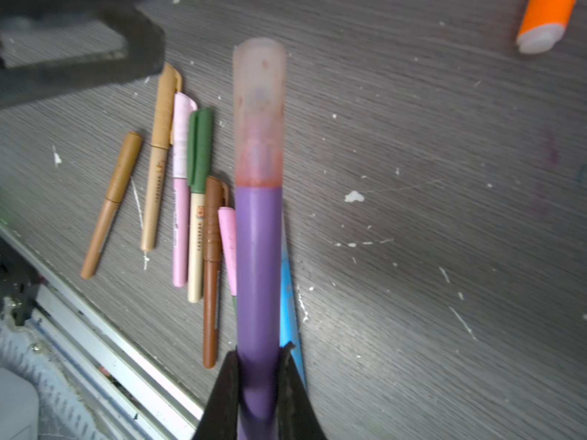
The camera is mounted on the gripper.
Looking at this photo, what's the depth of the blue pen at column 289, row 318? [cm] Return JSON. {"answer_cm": 16.2}
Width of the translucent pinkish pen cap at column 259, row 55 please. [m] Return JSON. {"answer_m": 0.014}
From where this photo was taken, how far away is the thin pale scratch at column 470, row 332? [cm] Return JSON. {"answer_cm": 13.9}
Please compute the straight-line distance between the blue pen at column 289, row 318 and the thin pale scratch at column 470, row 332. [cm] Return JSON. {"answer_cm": 10.2}
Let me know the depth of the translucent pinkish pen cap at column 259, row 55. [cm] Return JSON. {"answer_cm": 6.4}
